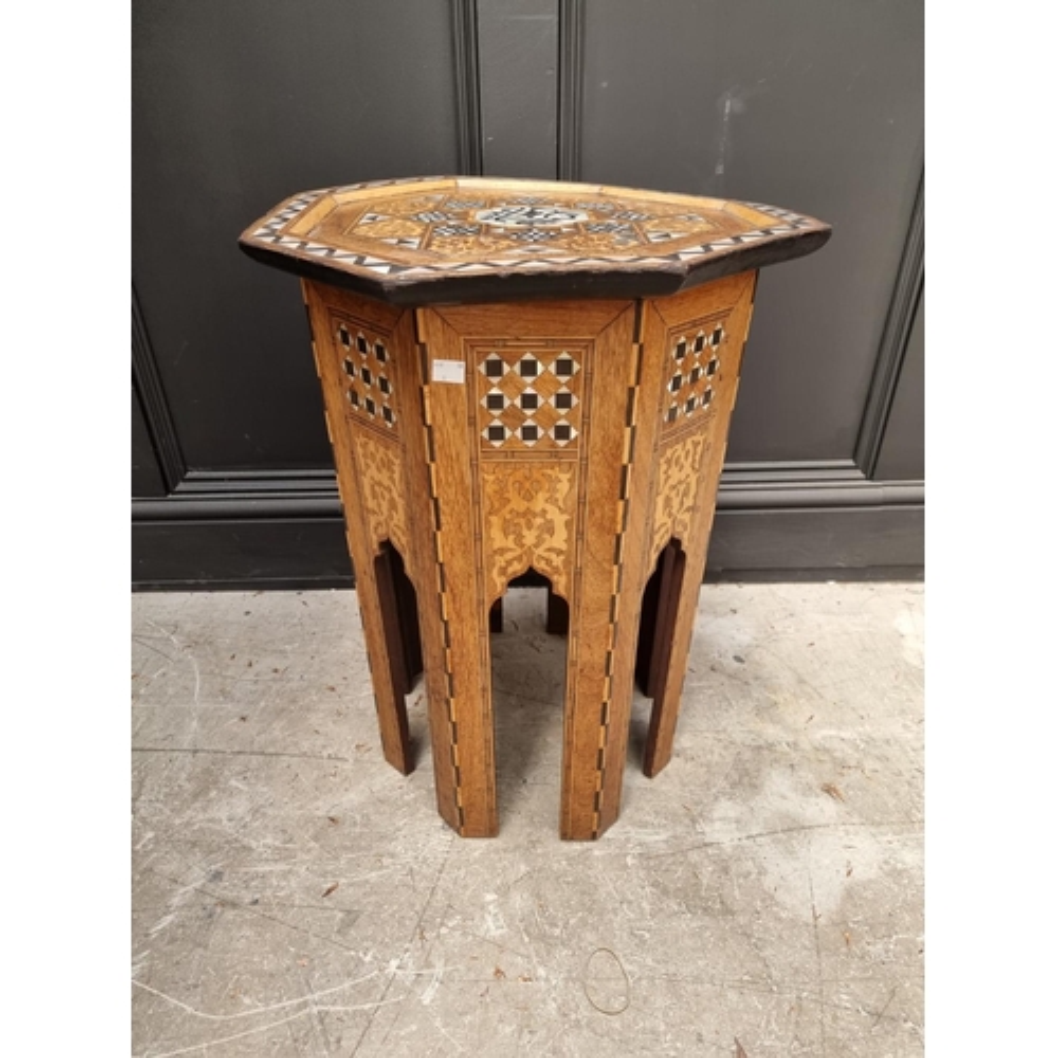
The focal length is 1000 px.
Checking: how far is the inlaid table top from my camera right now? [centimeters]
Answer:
77
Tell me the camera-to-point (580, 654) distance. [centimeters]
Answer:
84
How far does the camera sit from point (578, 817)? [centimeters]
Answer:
93
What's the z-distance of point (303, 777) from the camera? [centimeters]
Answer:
102
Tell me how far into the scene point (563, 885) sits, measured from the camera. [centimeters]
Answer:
90
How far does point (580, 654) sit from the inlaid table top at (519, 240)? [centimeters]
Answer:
34
